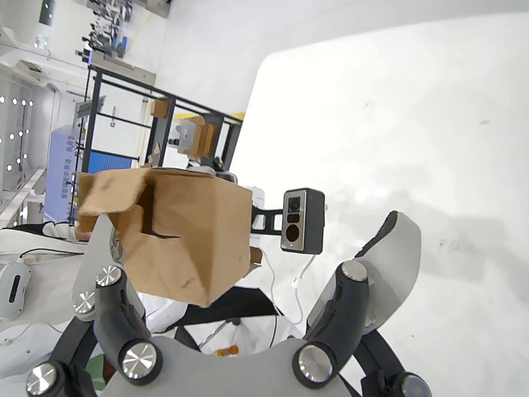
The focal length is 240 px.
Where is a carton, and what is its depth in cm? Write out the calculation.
Pixel: (182, 237)
Edge pixels: (160, 296), (168, 168)
Apparent span = sqrt((168 - 160)^2 + (296 - 168)^2) = 128 px
Actual span: about 8.4 cm
Depth = focal length * actual span / apparent span = 240 * 8.4 / 128 = 15.8 cm
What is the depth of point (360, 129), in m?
0.429
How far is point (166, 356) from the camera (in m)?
0.061
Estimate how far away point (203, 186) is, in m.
0.147
